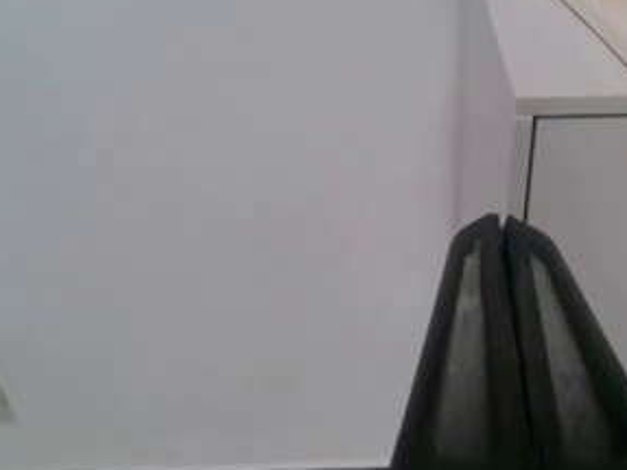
**How far is pixel (350, 416) from me, looking through this camera (meters)?**
0.785 m

**how far is pixel (110, 269) from pixel (350, 416) in real life
[meters]**
0.296 m

**Which one is more in the foreground, pixel (184, 25) or pixel (606, 302)?**
Pixel (606, 302)

**Along the viewing direction, how far away is pixel (101, 81) (meters)?**
0.576 m

**Depth estimate for pixel (14, 335), please. [meters]**
0.739 m

**Tell me if pixel (206, 320) is nearer to the camera than 2 m. Answer yes or no.**
Yes

